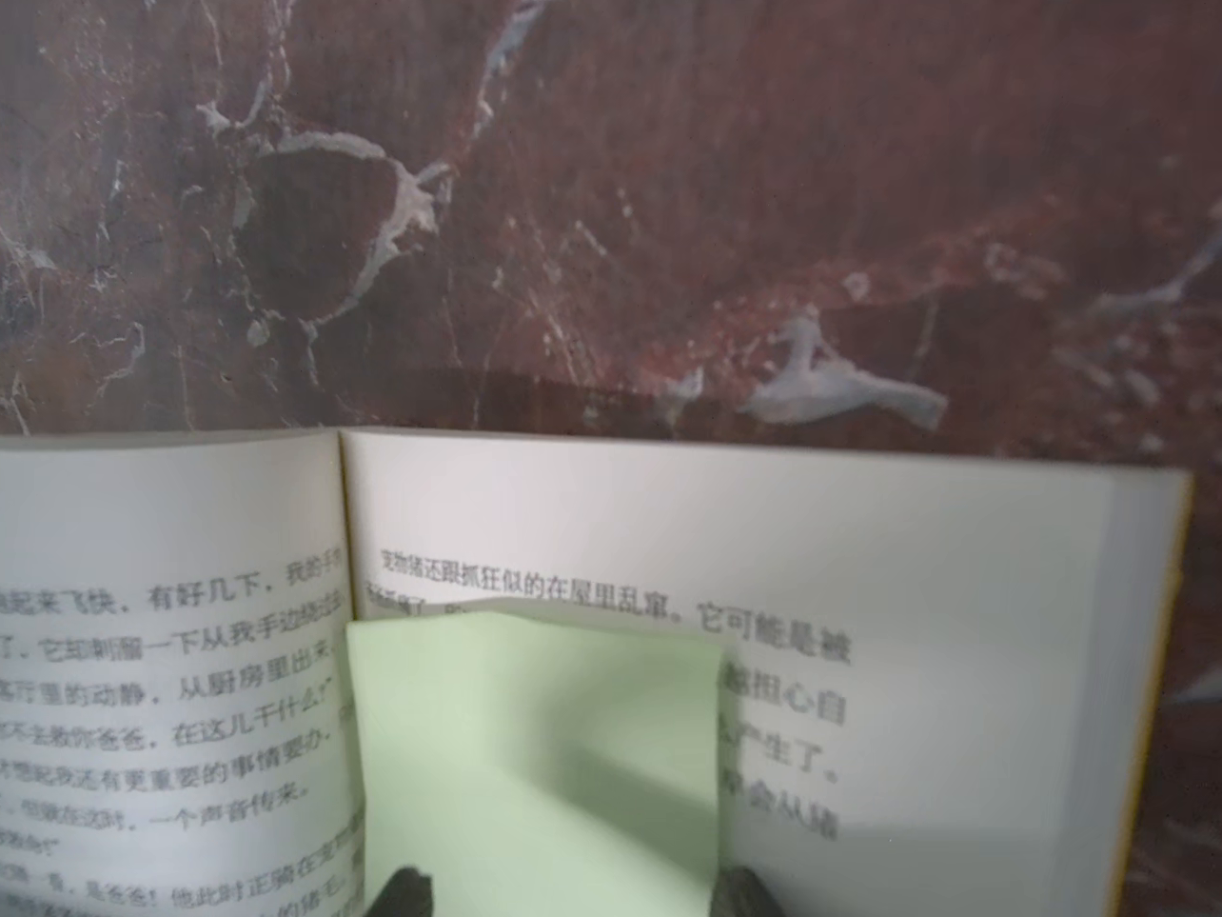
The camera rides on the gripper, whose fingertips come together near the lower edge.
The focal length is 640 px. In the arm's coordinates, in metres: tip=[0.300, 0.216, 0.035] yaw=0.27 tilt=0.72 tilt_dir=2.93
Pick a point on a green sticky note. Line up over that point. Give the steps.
Green sticky note: pixel (536, 732)
Going straight down, the gripper lands at: (619, 857)
Error right in the image ≈ -0.016 m
Error up in the image ≈ 0.017 m
Image right, in the arm's axes = (cos(yaw), sin(yaw)) = (cos(0.27), sin(0.27)) = (0.964, 0.267)
Image up, in the arm's axes = (-sin(yaw), cos(yaw)) = (-0.267, 0.964)
Move = error right × image right + error up × image up = -0.016 × (0.964, 0.267) + 0.017 × (-0.267, 0.964) = (-0.020, 0.012) m
Target = tip + move = (0.300, 0.216) + (-0.020, 0.012) = (0.280, 0.228) m
Distance to move = √((-0.020)² + 0.012²) = 0.023 m
Lined up already (within 0.02 m)? 0.023 ≥ 0.02, so no
